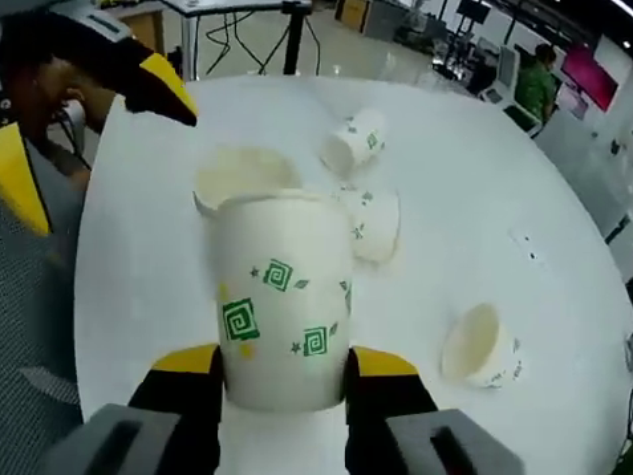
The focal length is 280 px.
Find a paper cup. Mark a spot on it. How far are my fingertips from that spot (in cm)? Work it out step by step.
Where the fingertips would meet: pixel (306, 325), depth ≈ 12.8 cm
Paper cup: pixel (283, 240), depth ≈ 9.3 cm
Ahead = object depth - fingertip depth = 9.3 - 12.8 = -3.5 cm
Right of the fingertips ≈ -1.1 cm
Down from the fingertips ≈ -4.6 cm
Straight-line distance = √(ahead² + right² + down²) = √((-3.5)² + (-1.1)² + (-4.6)²) = 5.9 cm
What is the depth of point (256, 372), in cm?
8.2
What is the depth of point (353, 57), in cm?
291.5
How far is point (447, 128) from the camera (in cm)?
50.4
